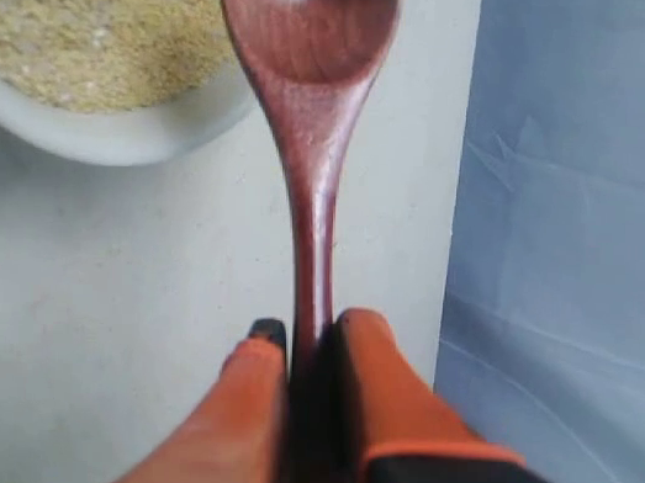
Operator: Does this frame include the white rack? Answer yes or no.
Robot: No.
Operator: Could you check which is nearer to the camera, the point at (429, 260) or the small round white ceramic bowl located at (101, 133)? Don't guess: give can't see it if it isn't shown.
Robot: The small round white ceramic bowl located at (101, 133).
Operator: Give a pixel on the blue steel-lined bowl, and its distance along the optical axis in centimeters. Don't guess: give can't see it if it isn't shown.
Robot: can't see it
